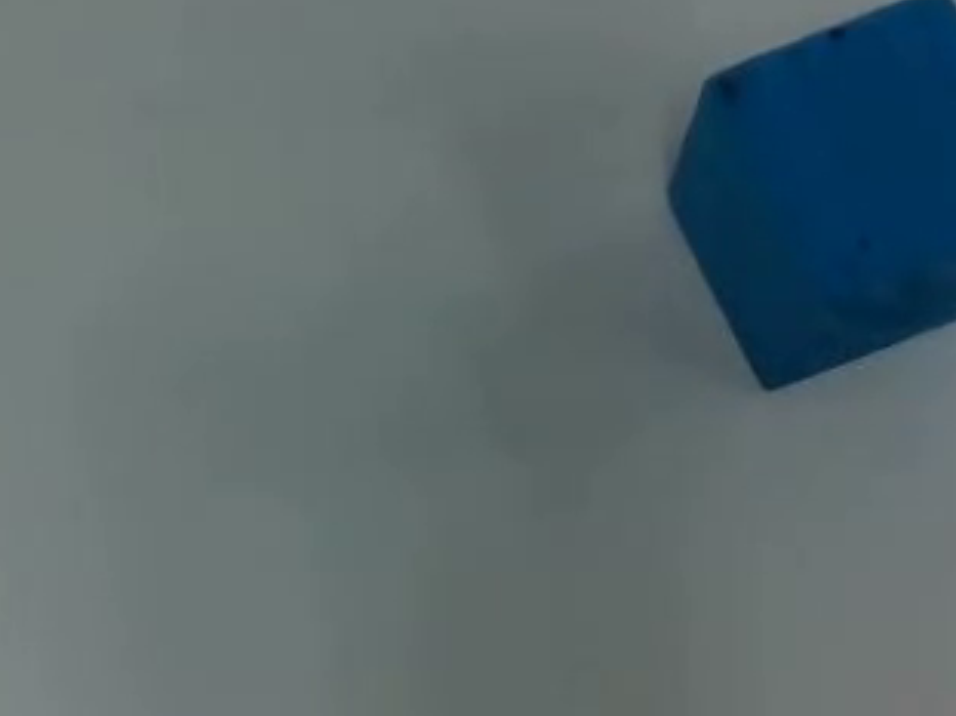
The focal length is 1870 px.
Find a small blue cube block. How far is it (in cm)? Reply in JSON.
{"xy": [865, 185], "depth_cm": 34.5}
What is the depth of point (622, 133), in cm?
40.8
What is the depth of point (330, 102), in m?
0.415
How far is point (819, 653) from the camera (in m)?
0.373
